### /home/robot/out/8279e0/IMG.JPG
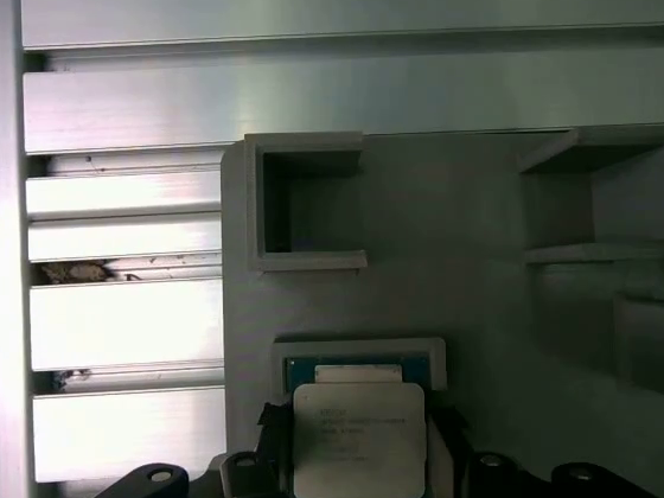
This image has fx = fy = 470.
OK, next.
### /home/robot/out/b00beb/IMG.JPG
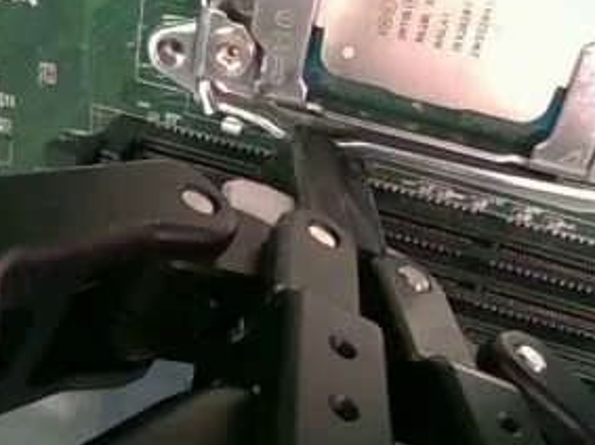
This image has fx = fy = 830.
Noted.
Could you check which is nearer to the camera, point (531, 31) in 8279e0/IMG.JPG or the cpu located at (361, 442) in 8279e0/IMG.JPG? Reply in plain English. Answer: The cpu located at (361, 442) in 8279e0/IMG.JPG, by the look of it.
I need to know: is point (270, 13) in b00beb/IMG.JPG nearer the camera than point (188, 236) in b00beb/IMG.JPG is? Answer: no
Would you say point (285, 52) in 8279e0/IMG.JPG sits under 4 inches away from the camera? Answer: no
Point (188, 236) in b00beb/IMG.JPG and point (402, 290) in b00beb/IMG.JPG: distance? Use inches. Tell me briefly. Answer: 1.3 inches or so.
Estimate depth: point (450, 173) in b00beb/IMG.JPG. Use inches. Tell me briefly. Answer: Maybe 6.1 inches.
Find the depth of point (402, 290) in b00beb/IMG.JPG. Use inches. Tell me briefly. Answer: Around 4.7 inches.
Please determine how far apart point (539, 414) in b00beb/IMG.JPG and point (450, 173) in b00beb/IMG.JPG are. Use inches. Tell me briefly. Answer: Around 2.2 inches, point to point.
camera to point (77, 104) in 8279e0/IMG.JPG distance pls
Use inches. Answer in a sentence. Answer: It's roughly 6.8 inches from the lens.
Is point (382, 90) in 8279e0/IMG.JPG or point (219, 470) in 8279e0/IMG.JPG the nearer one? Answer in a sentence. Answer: I'd say point (219, 470) in 8279e0/IMG.JPG.
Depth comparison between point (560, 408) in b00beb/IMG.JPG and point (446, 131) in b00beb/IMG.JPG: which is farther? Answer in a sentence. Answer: Point (446, 131) in b00beb/IMG.JPG lies farther out.
